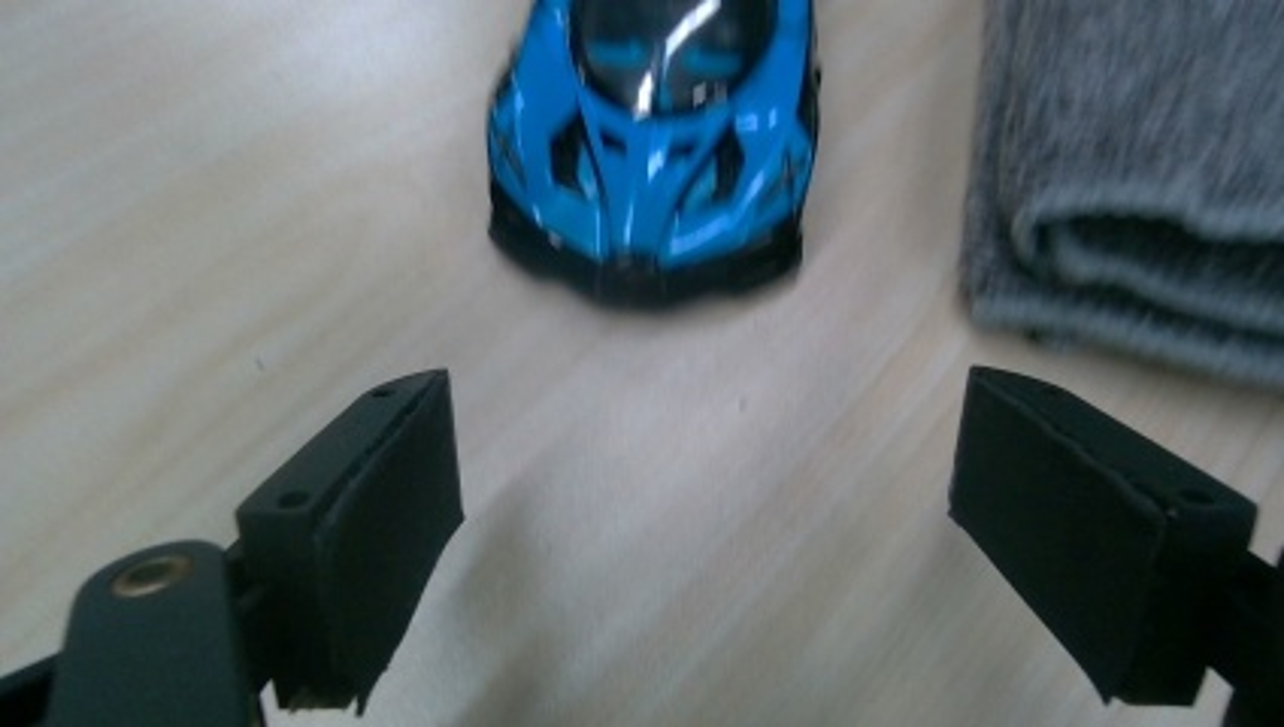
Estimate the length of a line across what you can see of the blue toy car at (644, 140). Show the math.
Real span ≈ 6.8 cm
Edges: (489, 140), (816, 140)
Span in the image = 816 − 489 = 327 px
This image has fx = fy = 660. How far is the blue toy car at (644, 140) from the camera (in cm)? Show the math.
Depth = focal length × real span ÷ span in the image = 660 × 6.8 ÷ 327 = 13.7 cm
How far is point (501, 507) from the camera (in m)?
0.123
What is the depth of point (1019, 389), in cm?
8.4
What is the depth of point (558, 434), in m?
0.130
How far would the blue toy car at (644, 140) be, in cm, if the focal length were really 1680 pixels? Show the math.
Depth = focal length × real span ÷ span in the image = 1680 × 6.8 ÷ 327 = 34.9 cm
